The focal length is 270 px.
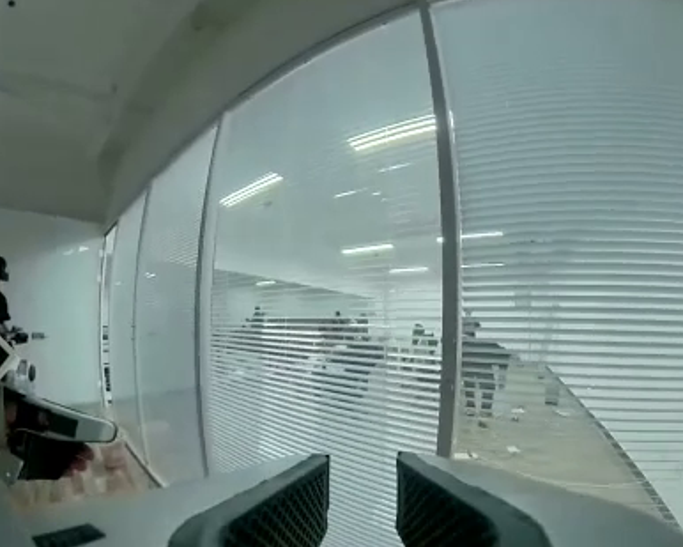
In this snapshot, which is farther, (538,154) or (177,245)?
(177,245)

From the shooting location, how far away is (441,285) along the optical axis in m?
0.503

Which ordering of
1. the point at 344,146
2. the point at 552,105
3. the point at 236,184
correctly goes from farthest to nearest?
the point at 236,184
the point at 344,146
the point at 552,105

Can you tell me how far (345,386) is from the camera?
1.986 feet

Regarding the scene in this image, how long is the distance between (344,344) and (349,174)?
0.422m

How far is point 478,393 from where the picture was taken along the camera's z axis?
1.408 feet

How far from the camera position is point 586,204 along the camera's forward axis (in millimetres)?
368

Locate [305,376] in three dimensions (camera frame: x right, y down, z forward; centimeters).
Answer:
(-10.2, 27.6, 68.4)

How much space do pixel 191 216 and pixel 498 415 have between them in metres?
1.348

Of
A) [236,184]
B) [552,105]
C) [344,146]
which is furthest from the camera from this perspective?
[236,184]

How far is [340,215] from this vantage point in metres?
0.670

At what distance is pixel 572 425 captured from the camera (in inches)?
12.66

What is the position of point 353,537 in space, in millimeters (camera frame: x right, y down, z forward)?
(18, 739, 531)

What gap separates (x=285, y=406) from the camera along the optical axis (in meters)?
0.718

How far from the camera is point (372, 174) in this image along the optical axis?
2.062ft

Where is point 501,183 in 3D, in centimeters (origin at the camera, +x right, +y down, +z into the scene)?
(29.9, -18.2, 45.8)

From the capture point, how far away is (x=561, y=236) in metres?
0.388

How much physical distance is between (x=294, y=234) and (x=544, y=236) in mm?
602

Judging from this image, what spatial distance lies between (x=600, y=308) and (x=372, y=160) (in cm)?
57.0

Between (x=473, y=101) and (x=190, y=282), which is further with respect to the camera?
(x=190, y=282)

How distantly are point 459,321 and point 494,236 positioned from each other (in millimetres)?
175

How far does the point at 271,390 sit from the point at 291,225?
0.497m
